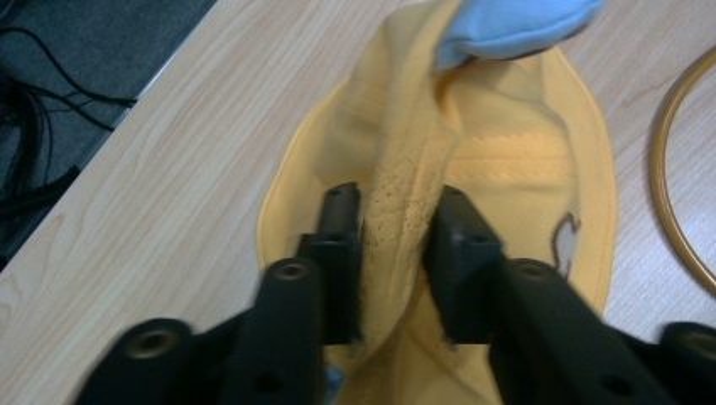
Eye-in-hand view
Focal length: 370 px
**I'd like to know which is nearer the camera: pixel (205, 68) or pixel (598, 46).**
Closer: pixel (598, 46)

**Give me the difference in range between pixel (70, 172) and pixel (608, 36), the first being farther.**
Looks like 877 millimetres.

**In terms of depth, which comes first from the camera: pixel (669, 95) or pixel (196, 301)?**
Going with pixel (669, 95).

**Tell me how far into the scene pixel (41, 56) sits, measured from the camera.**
About 1171 millimetres.

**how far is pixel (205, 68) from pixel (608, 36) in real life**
About 246 millimetres apart.

